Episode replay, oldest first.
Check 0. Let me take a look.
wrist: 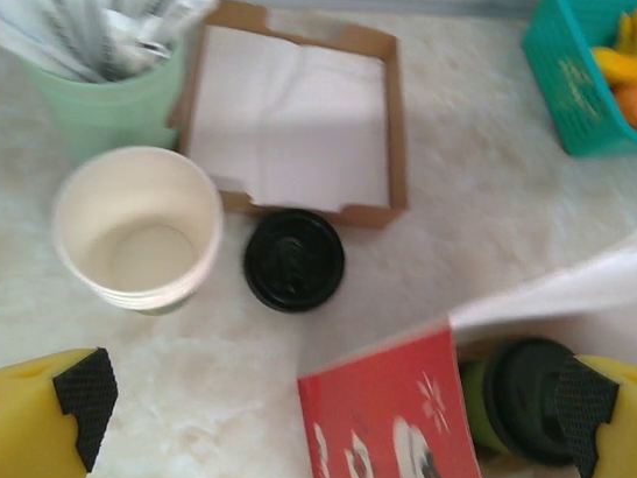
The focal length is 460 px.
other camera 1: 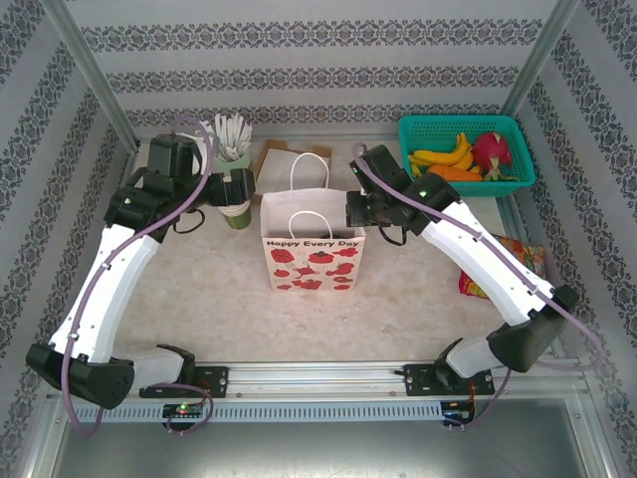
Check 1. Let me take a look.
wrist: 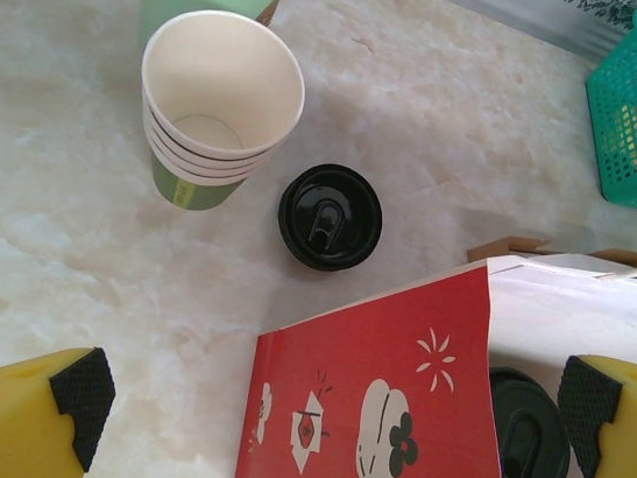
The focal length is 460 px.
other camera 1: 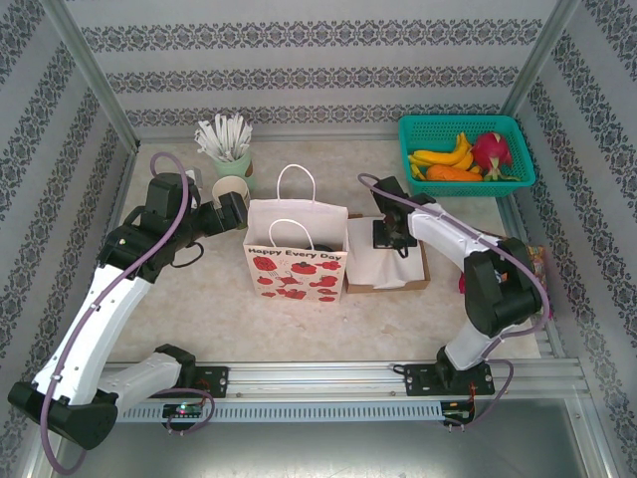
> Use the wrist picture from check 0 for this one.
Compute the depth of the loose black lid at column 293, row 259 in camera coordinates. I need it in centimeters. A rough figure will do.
I'd say 41 centimetres.
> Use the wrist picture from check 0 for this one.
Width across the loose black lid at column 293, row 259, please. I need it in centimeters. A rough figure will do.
Looks like 9 centimetres.
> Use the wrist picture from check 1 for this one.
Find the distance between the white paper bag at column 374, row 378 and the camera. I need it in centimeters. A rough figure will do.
Its depth is about 19 centimetres.
